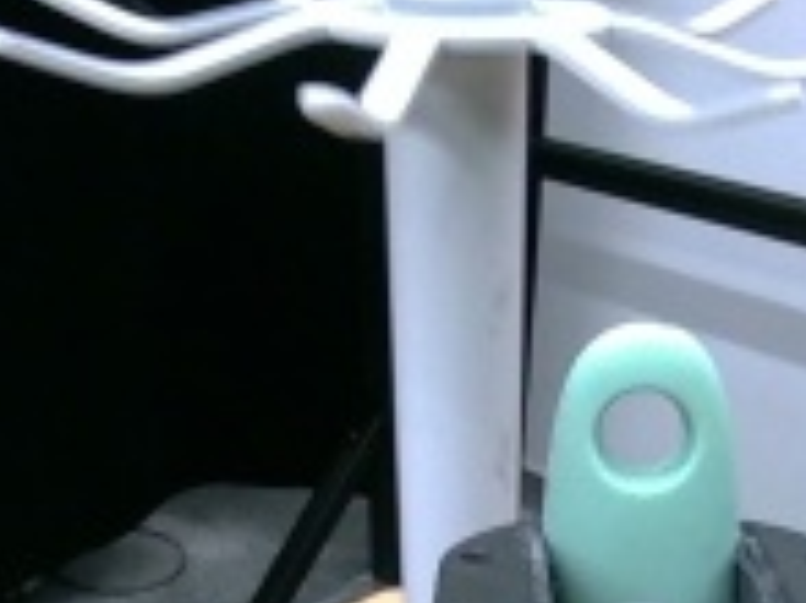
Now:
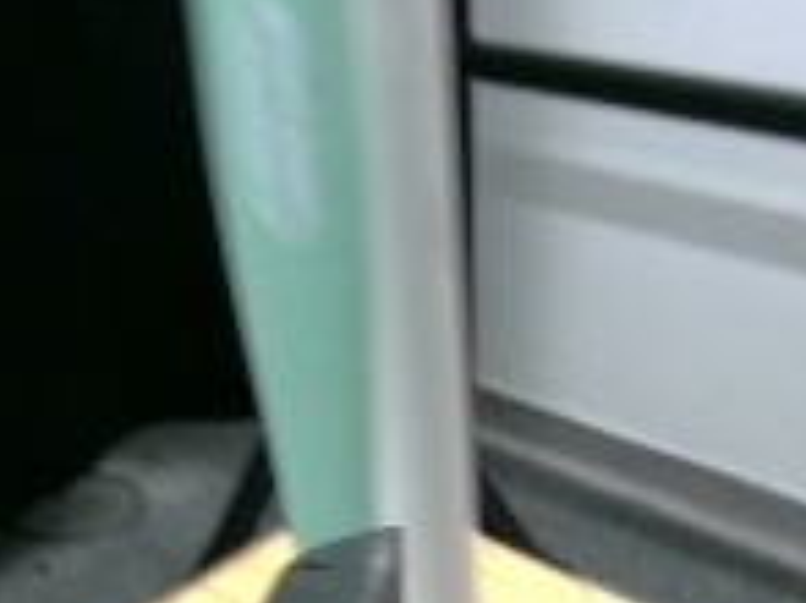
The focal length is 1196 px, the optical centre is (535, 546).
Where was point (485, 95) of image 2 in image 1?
[554, 192]
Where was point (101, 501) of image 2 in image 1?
[144, 556]
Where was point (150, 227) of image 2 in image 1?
[217, 294]
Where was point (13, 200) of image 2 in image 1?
[88, 261]
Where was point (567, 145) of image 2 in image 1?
[633, 243]
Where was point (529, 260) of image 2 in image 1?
[584, 350]
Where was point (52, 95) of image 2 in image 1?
[134, 165]
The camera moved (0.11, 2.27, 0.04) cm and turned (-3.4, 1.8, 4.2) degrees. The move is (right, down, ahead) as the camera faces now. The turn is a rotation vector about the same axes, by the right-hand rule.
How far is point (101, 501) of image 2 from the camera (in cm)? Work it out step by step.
In image 1: (144, 556)
Lens distortion: small
Without the rotation = (144, 556) rotated by (3.4, -1.8, -4.2) degrees = (101, 515)
Parallax in y = 515 − 501 = 14 px
Pixels from centre = 515 − 546 = -31 px
Depth = (focal length × move down − pixels from centre × move ahead) / parallax = (1196 × 2.27 − (-31) × 0.04) / 14 = (2714.92 − (-1.24)) / 14 = 2716.16 / 14 = 194.0 cm
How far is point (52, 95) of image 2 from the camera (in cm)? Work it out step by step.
In image 1: (134, 165)
Lens distortion: small
Without the rotation = (134, 165) rotated by (3.4, -1.8, -4.2) degrees = (53, 113)
Parallax in y = 113 − 95 = 18 px
Pixels from centre = 113 − 546 = -433 px
Depth = (focal length × move down − pixels from centre × move ahead) / parallax = (1196 × 2.27 − (-433) × 0.04) / 18 = (2714.92 − (-17.32)) / 18 = 2732.24 / 18 = 151.8 cm
